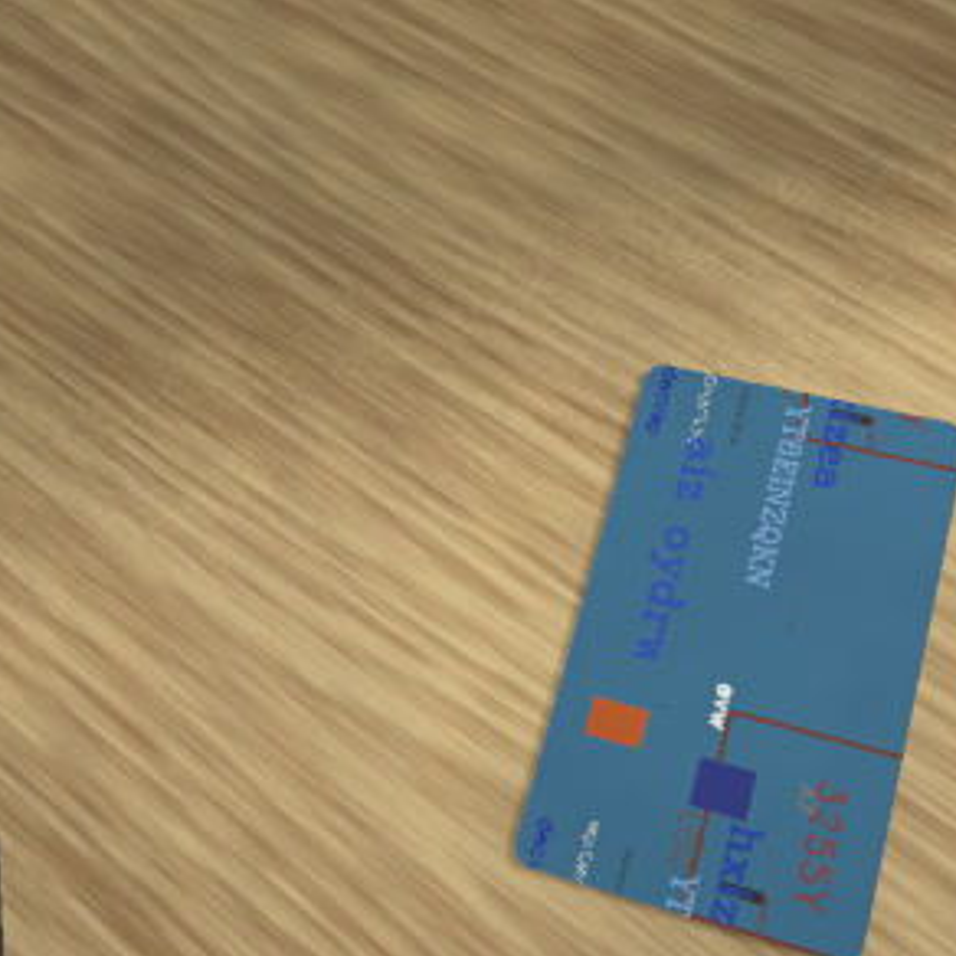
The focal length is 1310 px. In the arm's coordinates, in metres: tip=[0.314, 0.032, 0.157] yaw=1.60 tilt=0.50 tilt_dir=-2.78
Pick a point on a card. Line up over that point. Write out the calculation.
Card: at (748, 659)
Where the gripper would land: (636, 916)
Offset right in the picture ≈ 0.019 m
Offset up in the picture ≈ 0.038 m
Picture right, in the arm's axes = (cos(yaw), sin(yaw)) = (cos(1.60), sin(1.60)) = (-0.029, 1.000)
Picture up, in the arm's axes = (-sin(yaw), cos(yaw)) = (-1.000, -0.029)
Move = offset right × picture right + offset up × picture up = 0.019 × (-0.029, 1.000) + 0.038 × (-1.000, -0.029) = (-0.039, 0.018) m
Goal = tip + move = (0.314, 0.032) + (-0.039, 0.018) = (0.275, 0.050) m
Distance to move = √((-0.039)² + 0.018²) = 0.043 m
Lined up before the move (within 0.02 m)? 0.043 ≥ 0.02, so no
